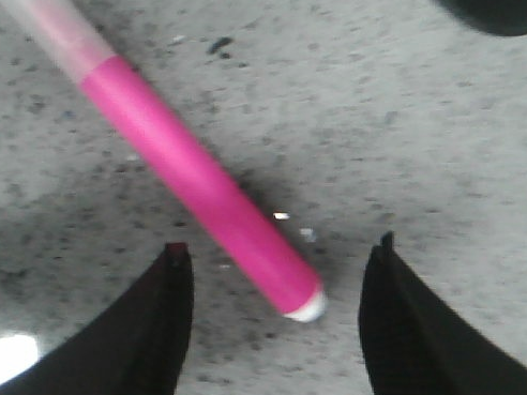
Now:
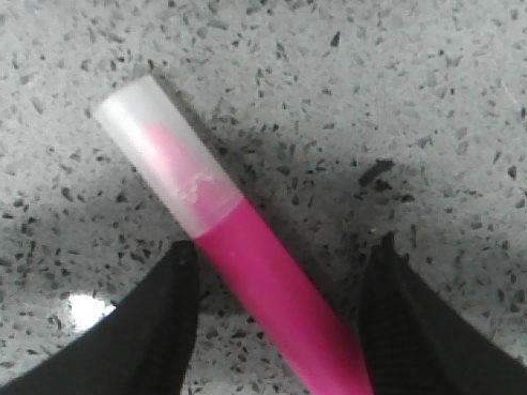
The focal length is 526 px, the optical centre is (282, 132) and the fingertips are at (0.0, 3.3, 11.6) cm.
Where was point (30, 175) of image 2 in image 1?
out of view
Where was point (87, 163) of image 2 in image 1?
out of view
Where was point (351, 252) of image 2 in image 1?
[205, 104]
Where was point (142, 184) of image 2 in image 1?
[33, 49]
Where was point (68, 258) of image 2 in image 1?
out of view
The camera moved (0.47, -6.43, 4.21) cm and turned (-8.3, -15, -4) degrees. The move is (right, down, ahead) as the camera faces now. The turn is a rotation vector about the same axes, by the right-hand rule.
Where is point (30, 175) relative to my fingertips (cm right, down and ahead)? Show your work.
Match in image 1: out of view, so can't triangulate
Depth by eye ≈ 12.5 cm
Right of the camera = (x − centre x) × depth / focal length = (30 − 282) × 12.5 / 526 = -6.0 cm
Down from the camera = (y − centre y) × depth / focal length = (175 − 132) × 12.5 / 526 = 1.0 cm
From the fingertips = (right, down, depth) − fingertips = (-6.0, 1.0, 12.5) − (0.0, 3.3, 11.6) = (-6.0, -2.3, 0.9) cm
Between the fingers? no
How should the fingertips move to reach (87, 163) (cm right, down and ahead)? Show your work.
Match in image 1: out of view, so can't triangulate
Depth by eye ≈ 12.5 cm
Right of the camera = (x − centre x) × depth / focal length = (87 − 282) × 12.5 / 526 = -4.6 cm
Down from the camera = (y − centre y) × depth / focal length = (163 − 132) × 12.5 / 526 = 0.7 cm
From the fingertips = (right, down, depth) − fingertips = (-4.6, 0.7, 12.5) − (0.0, 3.3, 11.6) = (-4.6, -2.6, 0.9) cm
Between the fingers? no
